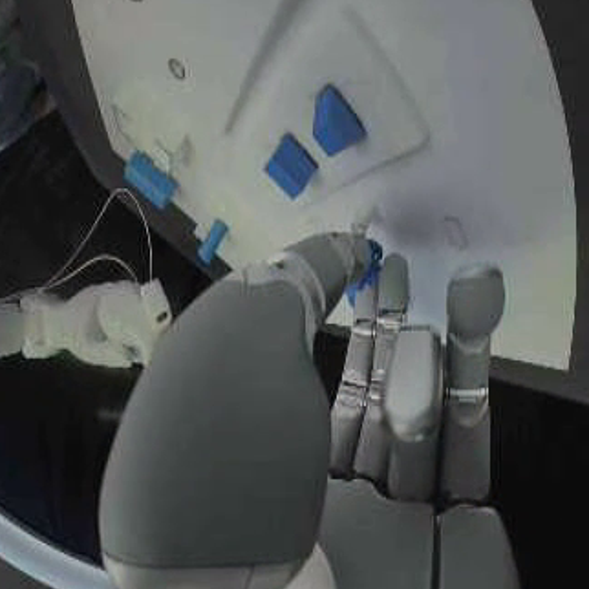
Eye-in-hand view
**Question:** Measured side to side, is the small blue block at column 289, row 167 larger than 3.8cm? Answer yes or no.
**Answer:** no

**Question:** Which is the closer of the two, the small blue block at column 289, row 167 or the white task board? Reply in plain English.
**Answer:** The closer one is the white task board.

